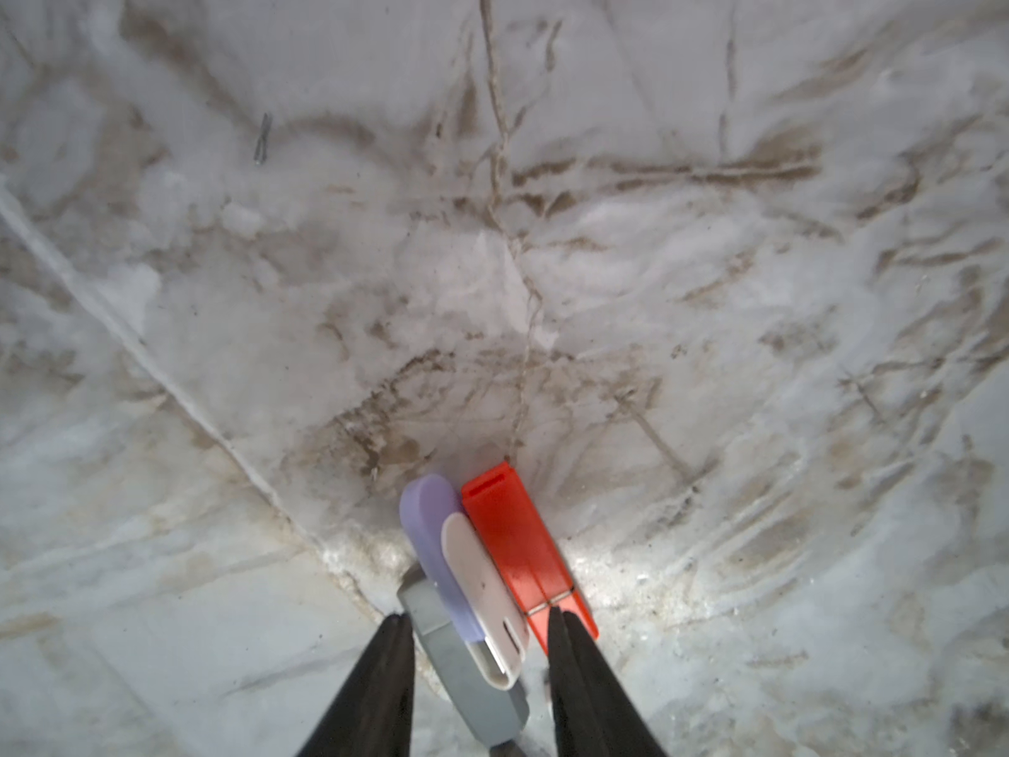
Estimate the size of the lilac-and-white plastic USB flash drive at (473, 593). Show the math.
True span ≈ 5.5 cm
Endpoints: (413, 481), (518, 676)
Apparent span = √((518 - 413)² + (676 - 481)²) = 221 px
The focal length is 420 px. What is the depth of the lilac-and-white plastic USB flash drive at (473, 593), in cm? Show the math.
Distance from the camera = focal length · true span / apparent span = 420 · 5.5 / 221 = 10.5 cm
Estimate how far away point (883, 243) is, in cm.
11.1
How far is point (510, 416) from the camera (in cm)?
12.1
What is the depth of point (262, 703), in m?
0.137
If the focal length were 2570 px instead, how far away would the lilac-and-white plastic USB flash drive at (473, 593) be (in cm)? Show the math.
Distance from the camera = focal length · true span / apparent span = 2570 · 5.5 / 221 = 64.0 cm
